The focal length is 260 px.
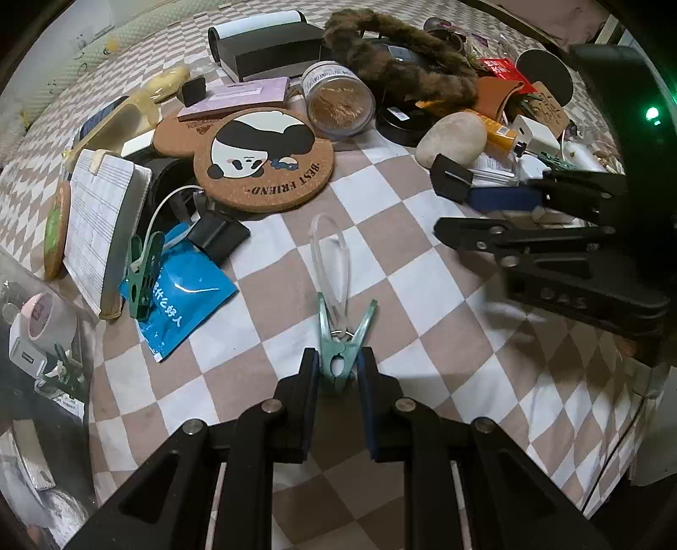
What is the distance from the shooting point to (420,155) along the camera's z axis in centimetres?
15.6

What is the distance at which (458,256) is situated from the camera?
14.3 centimetres

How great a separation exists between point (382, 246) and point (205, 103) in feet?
0.59

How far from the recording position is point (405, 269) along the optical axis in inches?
5.48

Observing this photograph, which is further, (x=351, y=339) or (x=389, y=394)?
(x=351, y=339)

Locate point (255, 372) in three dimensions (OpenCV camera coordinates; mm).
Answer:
(-39, 40, 119)

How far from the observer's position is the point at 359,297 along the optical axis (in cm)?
13.3

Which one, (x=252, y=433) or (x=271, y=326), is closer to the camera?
(x=252, y=433)

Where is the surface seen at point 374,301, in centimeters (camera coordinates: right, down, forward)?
(1.9, 0.6, 12.8)

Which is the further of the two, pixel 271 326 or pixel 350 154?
pixel 350 154

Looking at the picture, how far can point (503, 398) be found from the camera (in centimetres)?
11.8

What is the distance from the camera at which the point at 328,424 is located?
0.11 meters

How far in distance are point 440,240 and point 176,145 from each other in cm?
18.4

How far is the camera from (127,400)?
0.11m

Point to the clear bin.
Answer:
(38, 339)

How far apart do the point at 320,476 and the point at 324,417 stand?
0.03 meters

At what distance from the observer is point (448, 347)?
127 mm

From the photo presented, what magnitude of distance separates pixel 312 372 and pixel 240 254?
78 millimetres
